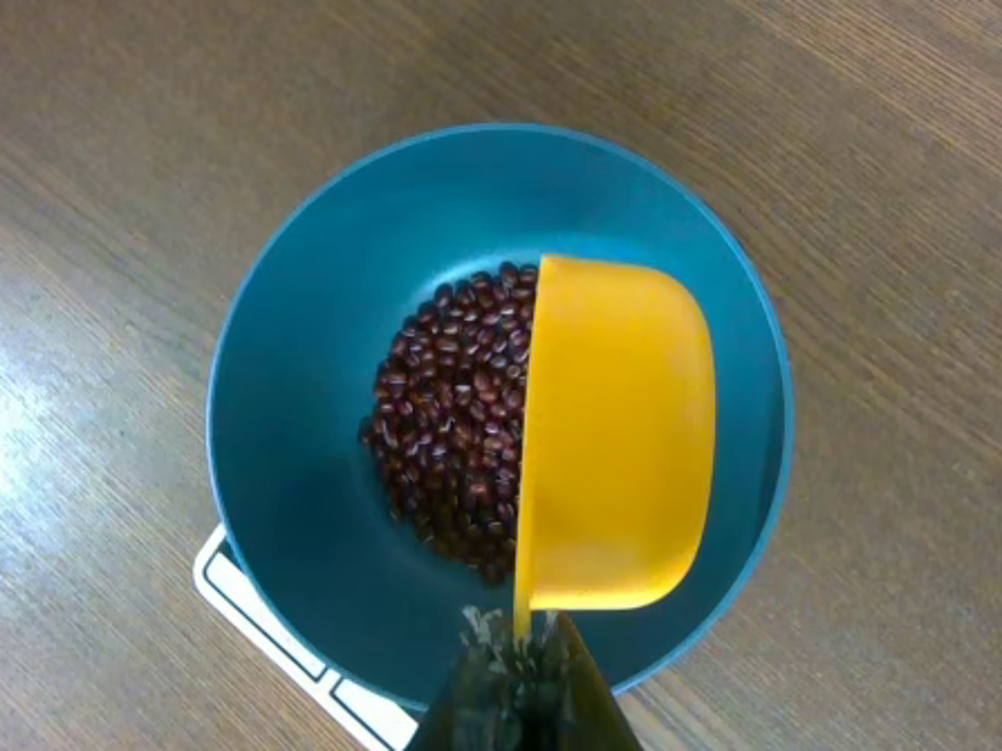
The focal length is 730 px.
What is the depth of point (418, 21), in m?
0.33
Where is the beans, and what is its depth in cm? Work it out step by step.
Location: (453, 418)
Endpoints: (432, 550), (455, 284)
Size in the image = sqrt((455 - 432)**2 + (550 - 284)**2) = 267 px
Physical size ~ 9.8 cm
Depth = focal length * physical size / size in the image = 730 * 9.8 / 267 = 26.8 cm
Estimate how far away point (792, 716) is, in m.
0.28
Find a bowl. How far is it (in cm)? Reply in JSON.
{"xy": [297, 406], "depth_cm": 24.6}
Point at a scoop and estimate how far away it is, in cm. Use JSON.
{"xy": [608, 438], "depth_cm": 9.5}
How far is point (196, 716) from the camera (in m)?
0.31
